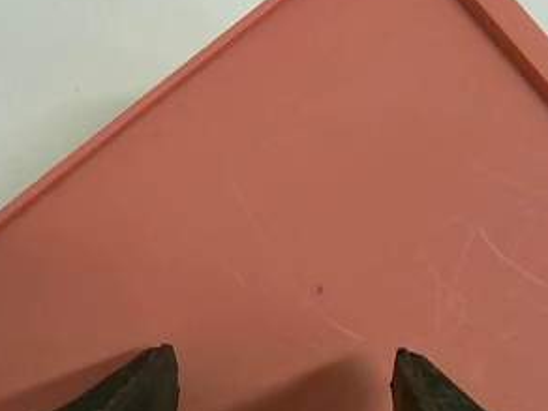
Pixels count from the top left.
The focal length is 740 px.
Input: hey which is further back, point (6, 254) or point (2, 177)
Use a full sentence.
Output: Ranking point (6, 254) and point (2, 177) by depth, the farther comes out as point (2, 177).
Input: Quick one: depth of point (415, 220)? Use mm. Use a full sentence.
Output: The camera sees point (415, 220) at a depth of 172 mm.
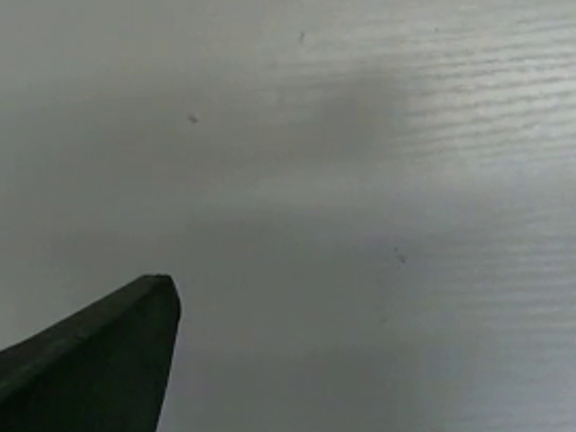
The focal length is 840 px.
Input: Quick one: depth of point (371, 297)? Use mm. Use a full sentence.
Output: The camera sees point (371, 297) at a depth of 260 mm.
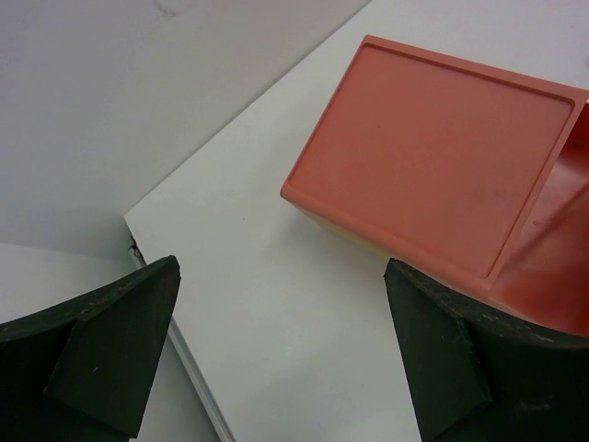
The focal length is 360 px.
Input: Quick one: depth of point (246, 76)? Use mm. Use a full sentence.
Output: The camera sees point (246, 76) at a depth of 516 mm.
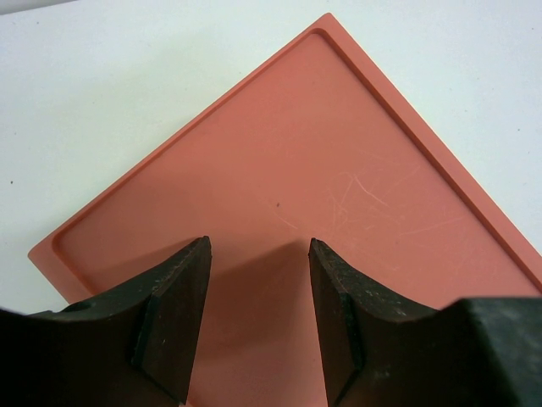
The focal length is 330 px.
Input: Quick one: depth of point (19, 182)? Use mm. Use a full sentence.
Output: The camera sees point (19, 182) at a depth of 279 mm.
